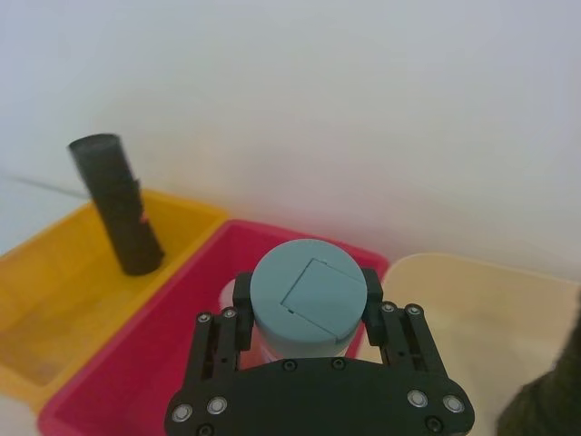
| pixel <428, 269> range from camera | 0.33 m |
| Distance (pixel <357, 294>, pixel <391, 261>) | 0.26 m |
| point-to-point distance pixel <98, 230>–pixel <532, 170> | 0.46 m |
| distance camera to pixel <532, 170> | 0.29 m |
| true distance pixel <235, 80> to pixel <428, 269> | 0.26 m |
| pixel <391, 261> or pixel <357, 294> in front | pixel <357, 294> |
| pixel <424, 113>-pixel <98, 230> closer to camera | pixel <424, 113> |
